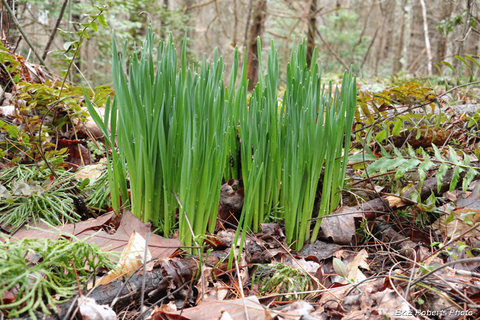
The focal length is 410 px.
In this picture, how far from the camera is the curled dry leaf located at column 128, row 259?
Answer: The camera is 13.3 inches from the curled dry leaf located at column 128, row 259.
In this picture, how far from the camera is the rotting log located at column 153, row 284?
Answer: The camera is 13.9 inches from the rotting log located at column 153, row 284.
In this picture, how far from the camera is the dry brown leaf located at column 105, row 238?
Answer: The camera is 15.8 inches from the dry brown leaf located at column 105, row 238.
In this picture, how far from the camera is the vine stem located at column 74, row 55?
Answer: The camera is 20.6 inches from the vine stem located at column 74, row 55.
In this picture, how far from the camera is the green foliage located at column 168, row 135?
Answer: The camera is 16.2 inches from the green foliage located at column 168, row 135.
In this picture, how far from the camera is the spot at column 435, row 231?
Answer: The camera is 18.4 inches from the spot at column 435, row 231.
